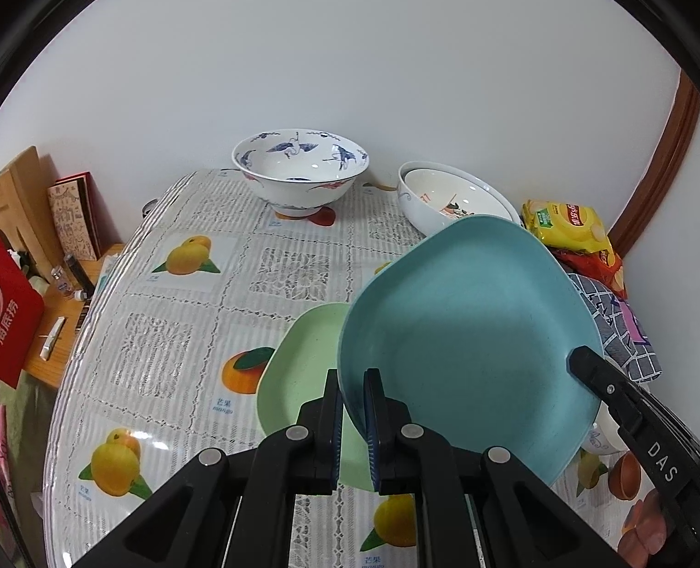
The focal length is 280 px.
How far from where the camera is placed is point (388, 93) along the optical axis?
14.29 inches

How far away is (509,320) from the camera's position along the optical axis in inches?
5.88

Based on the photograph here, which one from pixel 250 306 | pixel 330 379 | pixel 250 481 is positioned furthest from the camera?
pixel 250 306

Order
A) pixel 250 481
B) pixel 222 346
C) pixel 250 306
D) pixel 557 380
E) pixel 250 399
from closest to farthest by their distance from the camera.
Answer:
pixel 250 481
pixel 557 380
pixel 250 399
pixel 222 346
pixel 250 306

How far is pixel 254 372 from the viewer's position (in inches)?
8.73

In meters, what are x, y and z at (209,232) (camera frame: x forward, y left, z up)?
(0.324, 0.177, 0.068)

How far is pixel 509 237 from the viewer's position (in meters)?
0.15

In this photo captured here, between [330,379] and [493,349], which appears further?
[493,349]

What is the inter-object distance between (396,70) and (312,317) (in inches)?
15.04

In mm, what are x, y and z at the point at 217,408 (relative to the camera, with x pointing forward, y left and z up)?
(194, 107, -99)

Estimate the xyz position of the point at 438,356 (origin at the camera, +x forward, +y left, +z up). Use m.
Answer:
(0.139, -0.046, -0.037)

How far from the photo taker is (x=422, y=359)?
0.449 feet

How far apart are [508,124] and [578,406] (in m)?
0.46

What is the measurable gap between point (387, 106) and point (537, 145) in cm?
28.9

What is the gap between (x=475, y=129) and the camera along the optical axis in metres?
0.39

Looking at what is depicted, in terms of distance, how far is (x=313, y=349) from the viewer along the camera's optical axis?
0.22 m

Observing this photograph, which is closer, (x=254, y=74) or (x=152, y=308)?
(x=152, y=308)

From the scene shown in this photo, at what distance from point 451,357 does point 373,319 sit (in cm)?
4.9

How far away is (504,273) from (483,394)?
7.2 cm

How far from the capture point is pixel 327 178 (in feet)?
1.35

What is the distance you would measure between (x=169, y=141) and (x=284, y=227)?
311mm

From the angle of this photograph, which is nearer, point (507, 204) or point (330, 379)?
point (330, 379)

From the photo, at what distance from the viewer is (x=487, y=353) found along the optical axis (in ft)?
0.47
